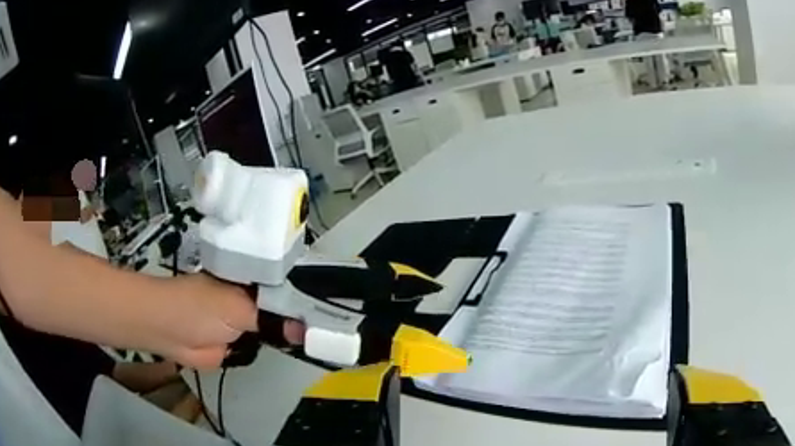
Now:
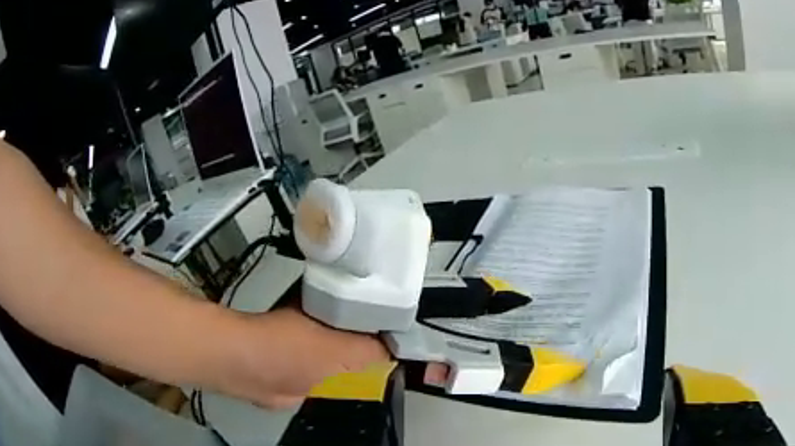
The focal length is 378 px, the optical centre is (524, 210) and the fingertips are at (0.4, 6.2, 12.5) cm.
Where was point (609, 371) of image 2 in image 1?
[635, 381]
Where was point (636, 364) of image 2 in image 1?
[661, 374]
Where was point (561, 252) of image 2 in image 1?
[585, 267]
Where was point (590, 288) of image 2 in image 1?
[614, 301]
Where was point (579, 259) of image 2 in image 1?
[603, 274]
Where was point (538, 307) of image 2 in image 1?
[564, 320]
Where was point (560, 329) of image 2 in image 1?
[586, 340]
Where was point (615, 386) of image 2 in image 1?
[641, 395]
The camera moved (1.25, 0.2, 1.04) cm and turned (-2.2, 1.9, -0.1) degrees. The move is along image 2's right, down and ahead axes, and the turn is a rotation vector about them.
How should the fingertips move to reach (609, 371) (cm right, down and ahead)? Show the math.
In image 1: (635, 381)
Lens distortion: too large to triangulate
Depth ≈ 24.0 cm
Right of the camera ≈ 5.9 cm
Down from the camera ≈ 11.2 cm
From the fingertips = (right, down, depth) − fingertips = (5.9, 11.2, 24.0) − (0.4, 6.2, 12.5) = (5.5, 5.0, 11.5) cm
Between the fingers? no
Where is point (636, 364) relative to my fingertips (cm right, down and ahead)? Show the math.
In image 1: (661, 374)
Lens distortion: too large to triangulate
Depth ≈ 24.4 cm
Right of the camera ≈ 8.0 cm
Down from the camera ≈ 11.0 cm
From the fingertips = (right, down, depth) − fingertips = (8.0, 11.0, 24.4) − (0.4, 6.2, 12.5) = (7.6, 4.8, 11.9) cm
Between the fingers? no
